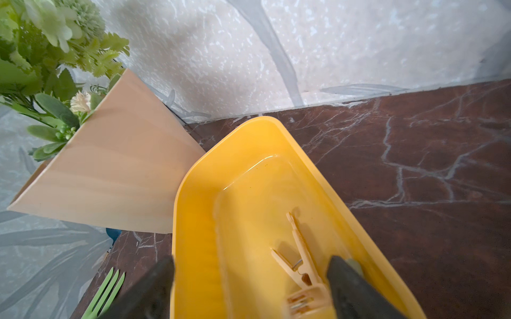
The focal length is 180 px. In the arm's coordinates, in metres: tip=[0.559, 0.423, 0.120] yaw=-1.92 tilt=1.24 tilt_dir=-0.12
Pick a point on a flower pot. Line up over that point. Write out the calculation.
Flower pot: at (110, 171)
Where the gripper would land: (308, 286)
Gap right in the image ~ -0.144 m
Gap up in the image ~ 0.089 m
Image right, in the arm's axes = (cos(yaw), sin(yaw)) = (cos(-1.92), sin(-1.92)) = (-0.342, -0.940)
Image up, in the arm's axes = (-sin(yaw), cos(yaw)) = (0.940, -0.342)
Move = gap right * image right + gap up * image up = -0.144 * (-0.342, -0.940) + 0.089 * (0.940, -0.342) = (0.133, 0.105) m
New position = tip + move = (0.559, 0.423) + (0.133, 0.105) = (0.692, 0.528) m
Length of the move = sqrt(0.133**2 + 0.105**2) = 0.169 m
Already lined up (within 0.02 m)? 0.169 >= 0.02, so no
